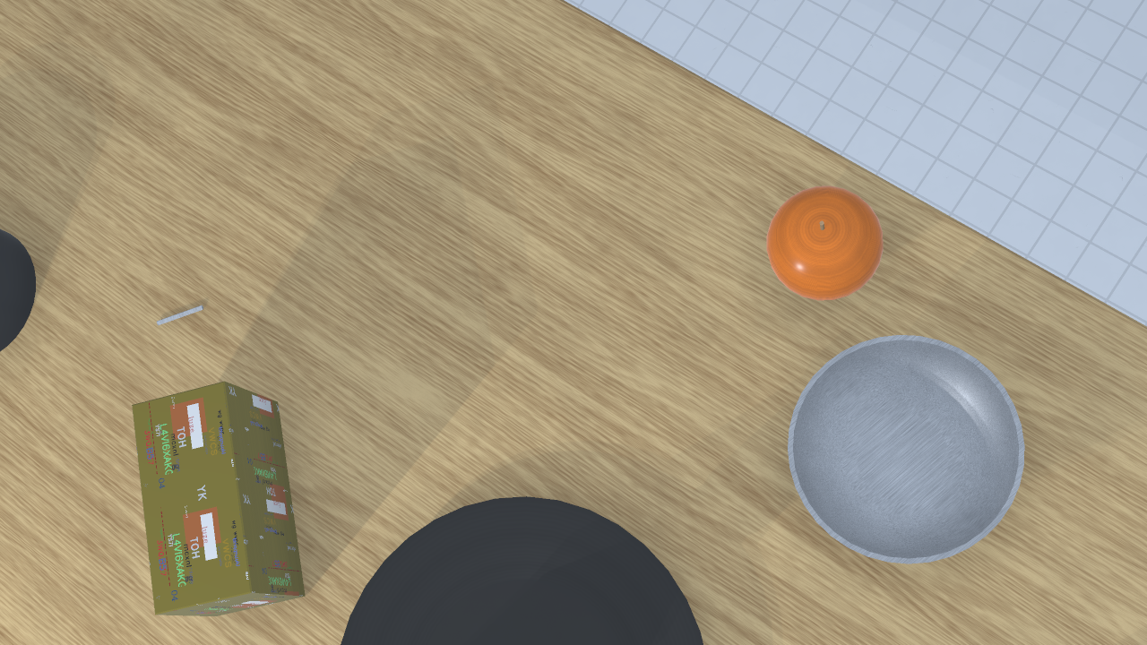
Of the bowl @ (906, 449) and the spot at (843, 38), the more remote from the camera is the spot at (843, 38).
The spot at (454, 614) has a depth from the camera of 0.833 m.
The box @ (216, 502) and the bowl @ (906, 449) are 0.415 m apart.
Taking depth into account, the spot at (1026, 20) and the spot at (454, 614) are 1.314 m apart.
From the lens, the box @ (216, 502) is about 0.804 m away.
From where the picture was taken, the spot at (125, 443) is about 0.913 m away.
Of the spot at (1026, 20) and the spot at (521, 608), nearest the camera position is the spot at (521, 608).
Measured from the camera, the spot at (828, 381) is 0.785 m away.
